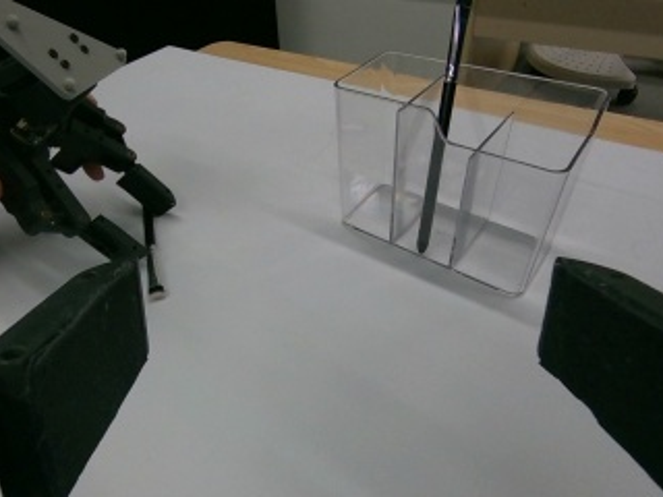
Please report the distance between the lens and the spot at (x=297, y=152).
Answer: The camera is 0.395 metres from the spot at (x=297, y=152).
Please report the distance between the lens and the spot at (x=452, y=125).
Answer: The camera is 0.283 metres from the spot at (x=452, y=125).
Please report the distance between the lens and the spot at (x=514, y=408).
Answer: The camera is 0.215 metres from the spot at (x=514, y=408).
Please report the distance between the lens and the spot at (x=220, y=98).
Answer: The camera is 0.490 metres from the spot at (x=220, y=98).
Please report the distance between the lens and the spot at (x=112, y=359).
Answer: The camera is 0.077 metres from the spot at (x=112, y=359).
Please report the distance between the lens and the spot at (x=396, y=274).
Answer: The camera is 0.282 metres from the spot at (x=396, y=274).
